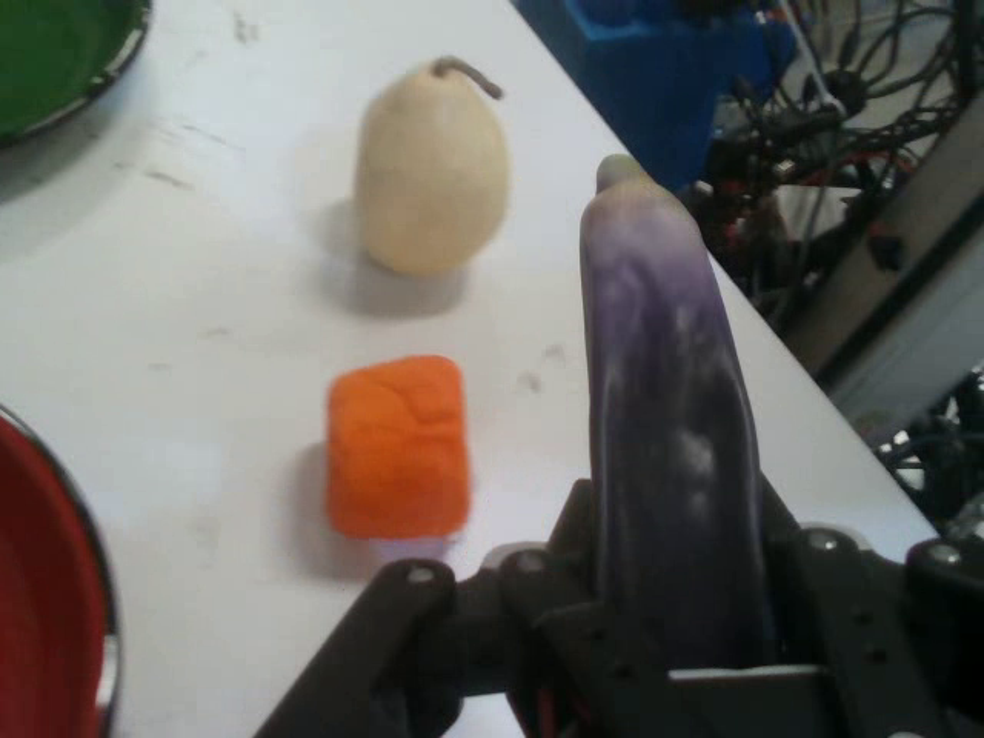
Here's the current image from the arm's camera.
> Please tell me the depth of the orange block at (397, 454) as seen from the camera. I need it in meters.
Looks like 0.300m.
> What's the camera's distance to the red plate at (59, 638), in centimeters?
The depth is 27.8cm.
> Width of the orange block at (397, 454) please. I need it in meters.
Maybe 0.044m.
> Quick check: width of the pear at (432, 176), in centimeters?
About 5.9cm.
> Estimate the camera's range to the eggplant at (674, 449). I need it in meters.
Its depth is about 0.160m.
